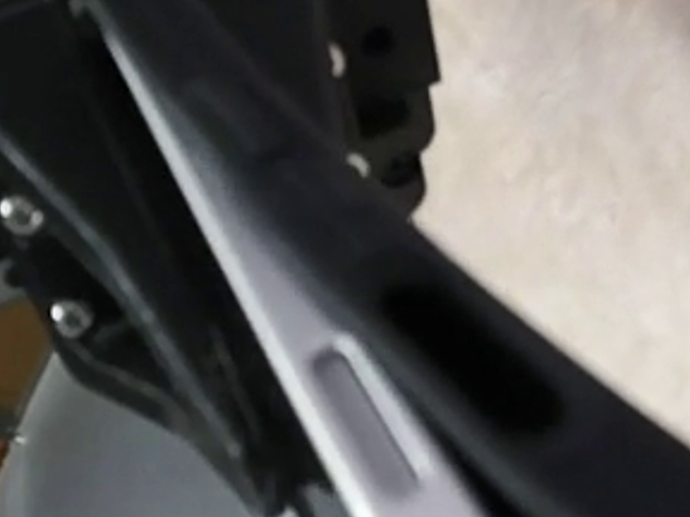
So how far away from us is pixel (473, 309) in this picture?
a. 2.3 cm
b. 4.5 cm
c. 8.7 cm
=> c
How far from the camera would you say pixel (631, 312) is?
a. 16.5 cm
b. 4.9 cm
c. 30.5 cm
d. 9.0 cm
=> c
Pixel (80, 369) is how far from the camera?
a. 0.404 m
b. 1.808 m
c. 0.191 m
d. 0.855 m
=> c
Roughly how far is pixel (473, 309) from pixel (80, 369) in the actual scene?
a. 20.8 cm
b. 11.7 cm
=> b
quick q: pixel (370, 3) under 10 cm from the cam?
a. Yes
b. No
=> b
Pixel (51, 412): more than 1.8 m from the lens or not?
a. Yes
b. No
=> b
